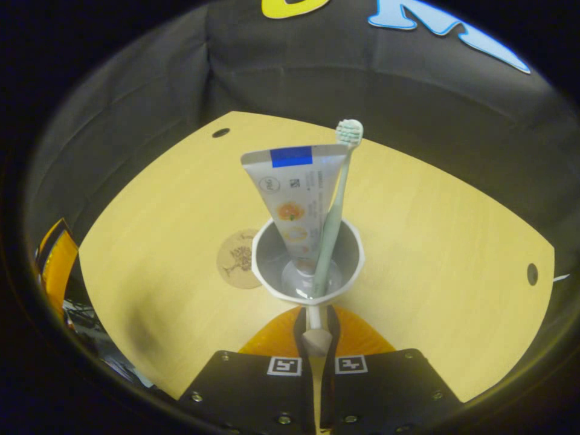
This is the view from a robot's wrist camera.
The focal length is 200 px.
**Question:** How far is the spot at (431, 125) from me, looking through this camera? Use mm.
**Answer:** 256

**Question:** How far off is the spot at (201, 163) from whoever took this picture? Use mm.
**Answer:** 409

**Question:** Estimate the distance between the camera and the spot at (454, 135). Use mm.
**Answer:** 232

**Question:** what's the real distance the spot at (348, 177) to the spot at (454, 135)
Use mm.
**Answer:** 240

